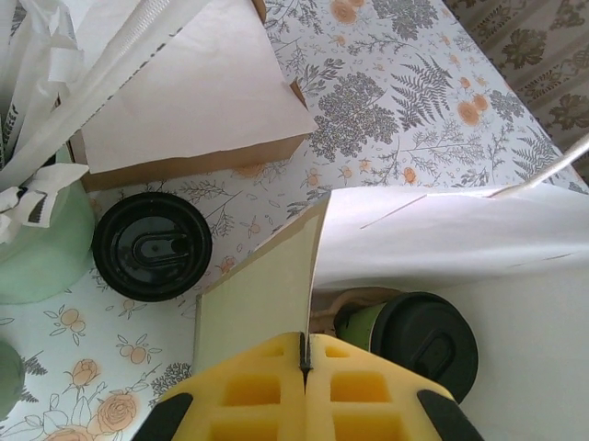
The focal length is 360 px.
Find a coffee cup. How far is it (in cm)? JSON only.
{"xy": [428, 343], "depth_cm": 25.4}
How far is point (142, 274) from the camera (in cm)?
29.2
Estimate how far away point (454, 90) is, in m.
0.544
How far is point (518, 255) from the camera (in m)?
0.203
